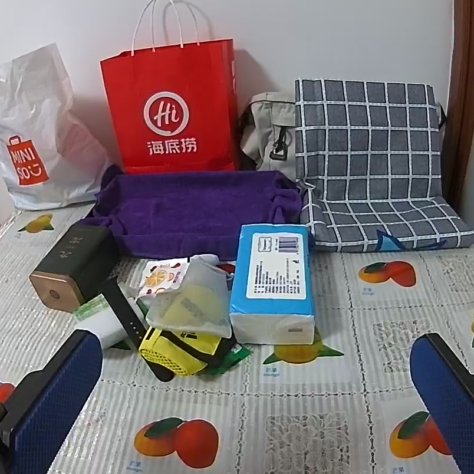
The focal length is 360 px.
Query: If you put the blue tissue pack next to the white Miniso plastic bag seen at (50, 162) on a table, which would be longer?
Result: The white Miniso plastic bag
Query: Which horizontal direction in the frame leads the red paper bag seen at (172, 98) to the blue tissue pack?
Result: Right
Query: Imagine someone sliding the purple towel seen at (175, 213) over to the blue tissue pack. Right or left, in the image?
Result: Right
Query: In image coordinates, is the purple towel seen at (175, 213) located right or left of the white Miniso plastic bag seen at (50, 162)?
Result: Right
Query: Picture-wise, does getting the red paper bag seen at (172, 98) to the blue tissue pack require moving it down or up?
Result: Down
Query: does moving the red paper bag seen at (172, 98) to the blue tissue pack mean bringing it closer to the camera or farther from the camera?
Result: Closer
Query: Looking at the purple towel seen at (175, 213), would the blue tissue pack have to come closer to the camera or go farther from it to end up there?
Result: Farther
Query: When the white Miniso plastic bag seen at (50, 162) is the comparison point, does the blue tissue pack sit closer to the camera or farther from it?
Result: Closer
